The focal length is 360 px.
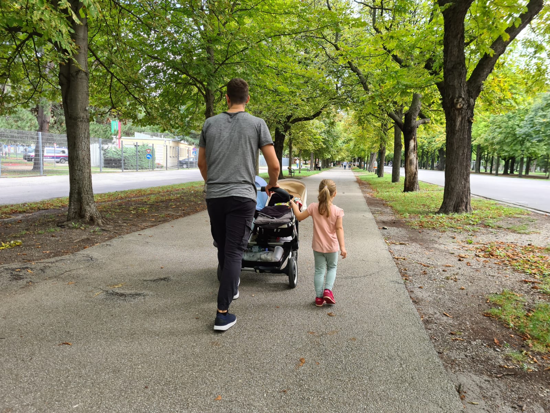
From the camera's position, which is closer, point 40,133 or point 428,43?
point 428,43

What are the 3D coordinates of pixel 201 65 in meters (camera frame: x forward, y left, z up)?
(9.51, 1.94, 3.72)

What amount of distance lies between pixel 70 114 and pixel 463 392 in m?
7.76

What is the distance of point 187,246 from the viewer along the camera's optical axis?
6.34 m

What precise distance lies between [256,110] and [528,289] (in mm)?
15365

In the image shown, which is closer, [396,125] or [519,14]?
[519,14]

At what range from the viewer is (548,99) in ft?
123

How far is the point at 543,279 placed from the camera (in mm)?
4734

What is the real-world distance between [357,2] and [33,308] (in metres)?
14.4

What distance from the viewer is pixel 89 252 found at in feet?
18.6

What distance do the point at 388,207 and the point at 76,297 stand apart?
1066 centimetres

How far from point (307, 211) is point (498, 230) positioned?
20.5 ft

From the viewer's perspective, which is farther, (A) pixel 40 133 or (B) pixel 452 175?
(A) pixel 40 133

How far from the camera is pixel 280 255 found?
4.21 metres

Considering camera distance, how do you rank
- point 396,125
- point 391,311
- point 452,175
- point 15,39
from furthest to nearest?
point 396,125, point 452,175, point 15,39, point 391,311

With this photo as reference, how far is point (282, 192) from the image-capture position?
3990 millimetres

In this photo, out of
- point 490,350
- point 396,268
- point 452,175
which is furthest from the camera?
point 452,175

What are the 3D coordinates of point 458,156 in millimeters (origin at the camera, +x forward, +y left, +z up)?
(9867, -5057, 1367)

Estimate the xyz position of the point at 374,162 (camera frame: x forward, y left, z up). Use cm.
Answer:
(5019, -1393, 618)

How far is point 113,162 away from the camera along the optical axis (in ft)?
112

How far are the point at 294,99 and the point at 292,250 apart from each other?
12.6 meters

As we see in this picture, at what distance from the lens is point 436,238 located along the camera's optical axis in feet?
24.5

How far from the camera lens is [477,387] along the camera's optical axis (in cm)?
247
